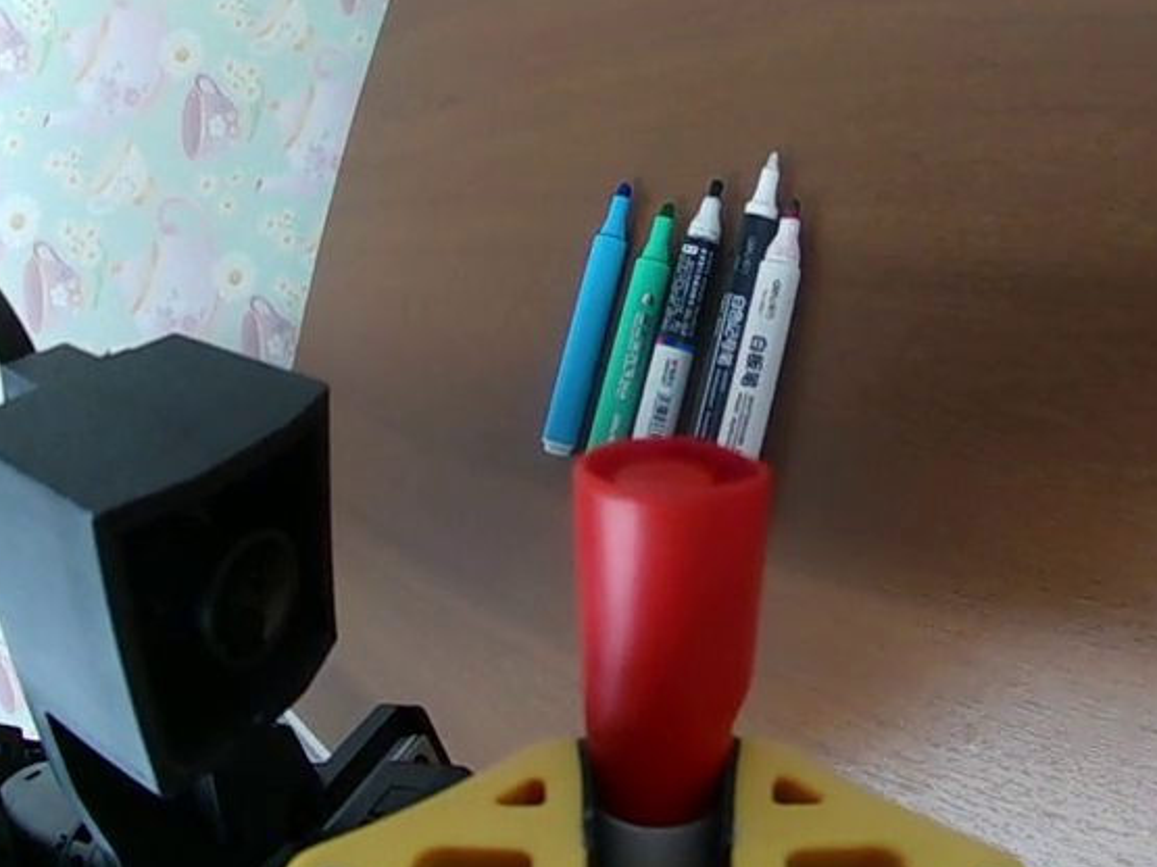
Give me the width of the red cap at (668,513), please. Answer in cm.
About 1.6 cm.
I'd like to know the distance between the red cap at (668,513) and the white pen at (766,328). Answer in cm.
About 24.3 cm.
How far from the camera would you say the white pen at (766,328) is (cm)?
About 31.2 cm.
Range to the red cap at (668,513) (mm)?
About 72 mm.
